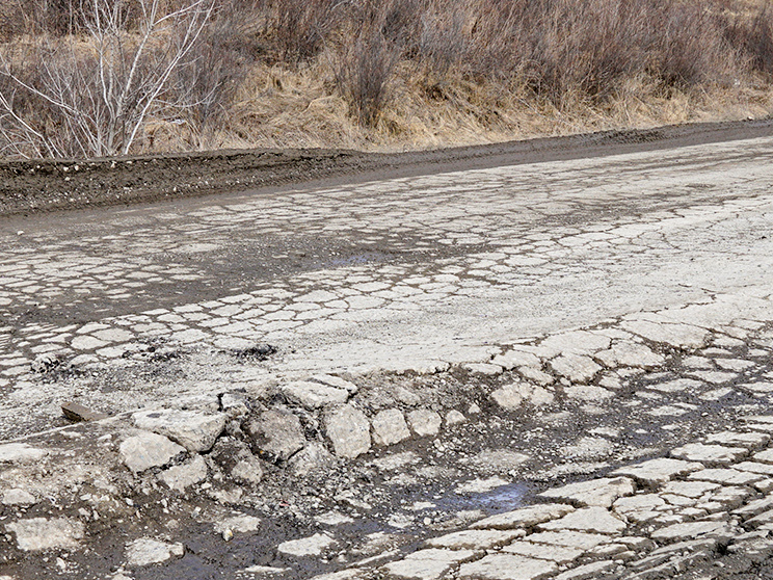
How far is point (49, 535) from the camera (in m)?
3.627
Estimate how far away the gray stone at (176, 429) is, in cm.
421.9
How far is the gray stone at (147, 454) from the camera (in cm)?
404.7
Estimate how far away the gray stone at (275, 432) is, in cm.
430.5
